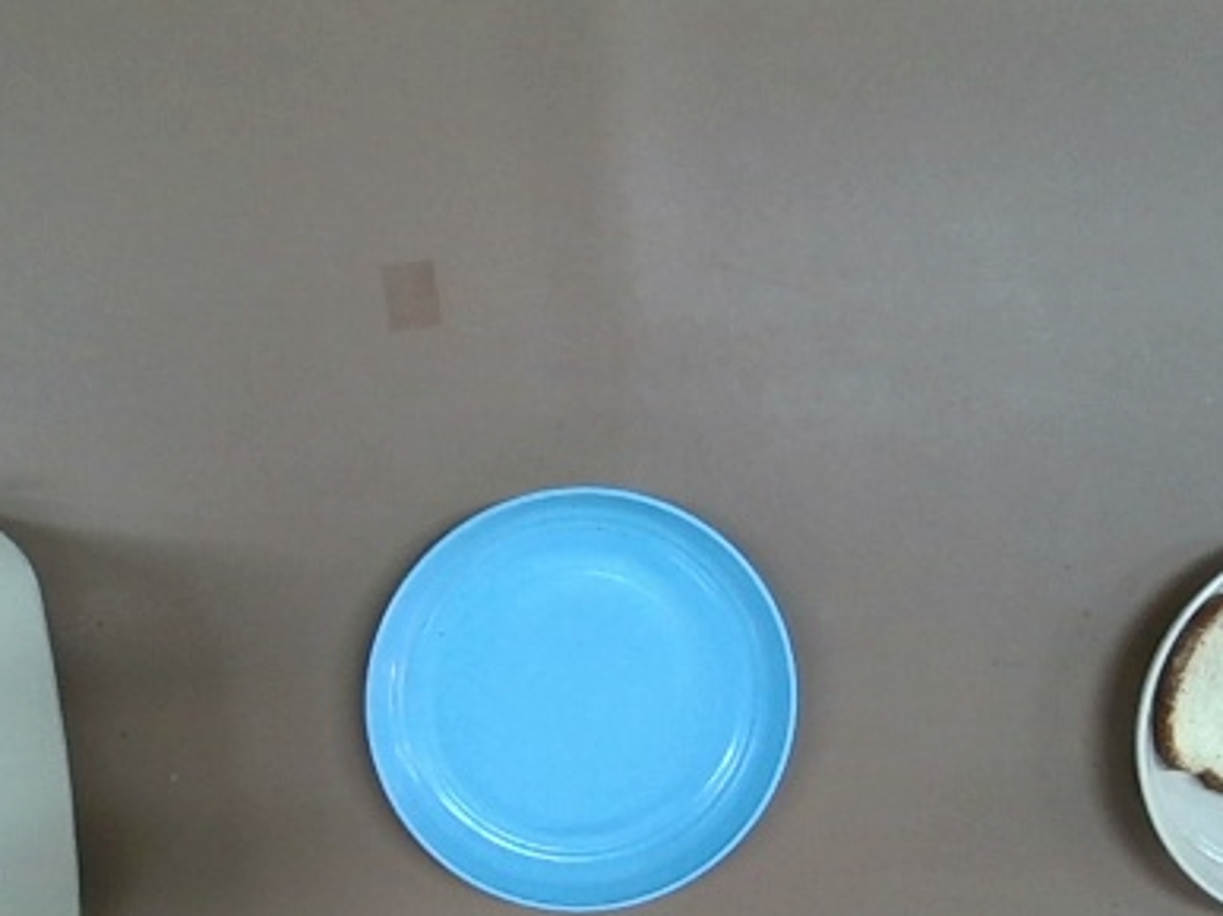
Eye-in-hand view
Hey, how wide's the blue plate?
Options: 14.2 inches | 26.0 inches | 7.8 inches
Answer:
7.8 inches
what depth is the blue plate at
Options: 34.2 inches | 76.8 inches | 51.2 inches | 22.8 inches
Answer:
22.8 inches
